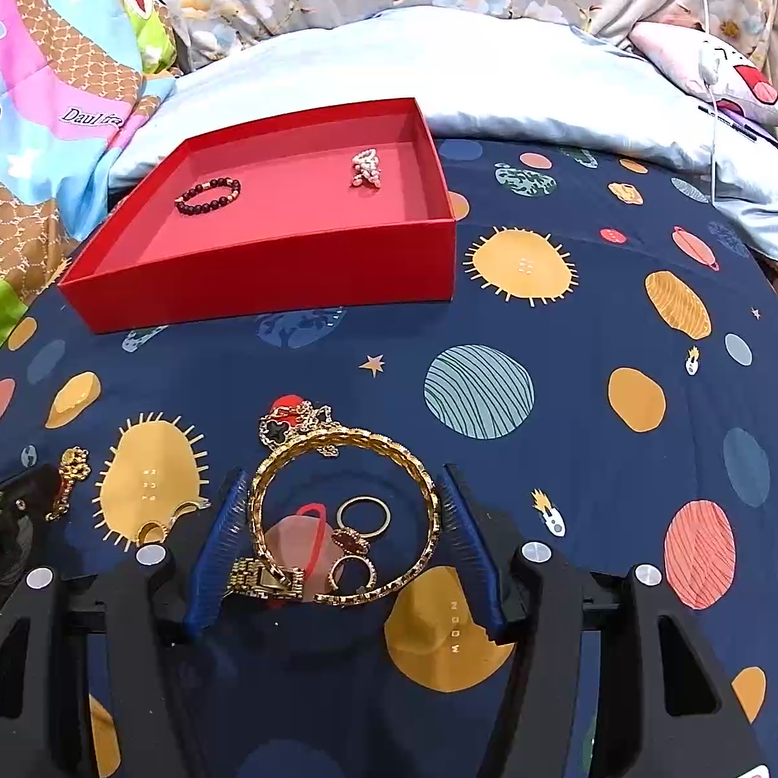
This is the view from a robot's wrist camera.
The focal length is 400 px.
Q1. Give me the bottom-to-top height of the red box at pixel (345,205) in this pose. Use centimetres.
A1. 5.1 cm.

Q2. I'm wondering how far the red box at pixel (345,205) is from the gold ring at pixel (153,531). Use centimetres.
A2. 24.9 cm.

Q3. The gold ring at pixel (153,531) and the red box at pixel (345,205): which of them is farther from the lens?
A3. The red box.

